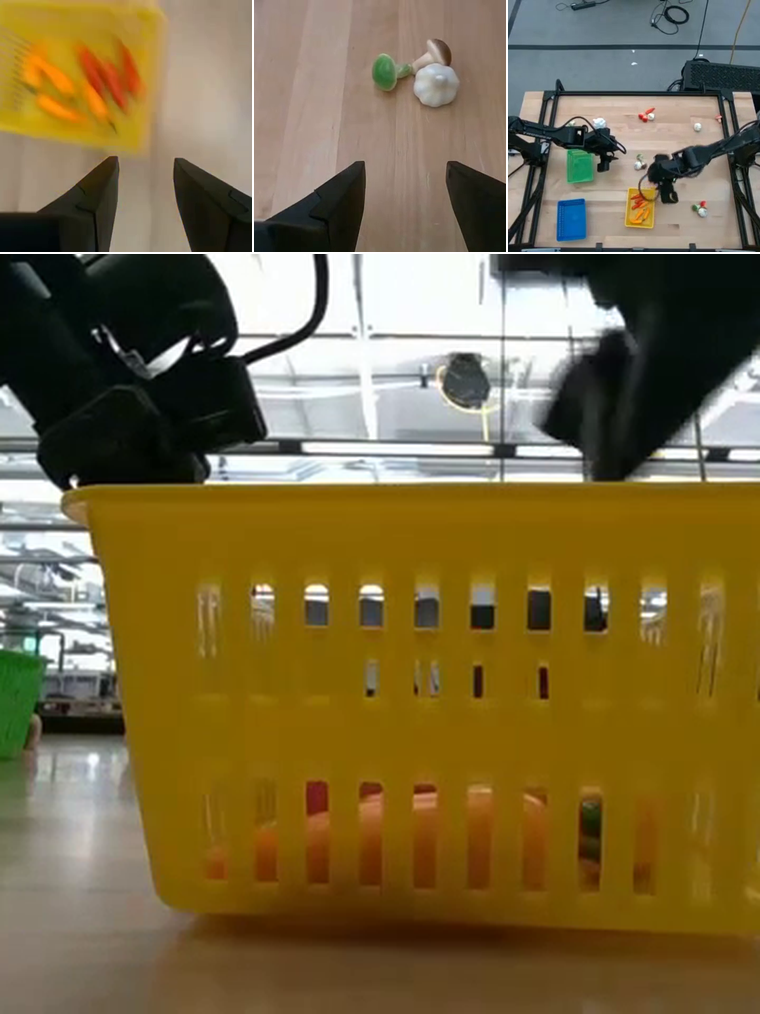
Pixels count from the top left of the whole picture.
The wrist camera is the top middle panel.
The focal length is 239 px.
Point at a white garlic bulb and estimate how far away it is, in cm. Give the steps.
Pixel: (436, 84)
Edges: (415, 79), (456, 91)
Apparent size = sqrt((456 - 415)^2 + (91 - 79)^2) = 43 px
Physical size: about 3.5 cm
Distance from the camera = focal length * physical size / apparent size = 239 * 3.5 / 43 = 19.5 cm
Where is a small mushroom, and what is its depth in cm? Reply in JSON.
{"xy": [433, 53], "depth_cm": 20.0}
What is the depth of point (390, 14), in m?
0.242
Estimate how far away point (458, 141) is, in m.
0.198
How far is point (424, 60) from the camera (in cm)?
20.5
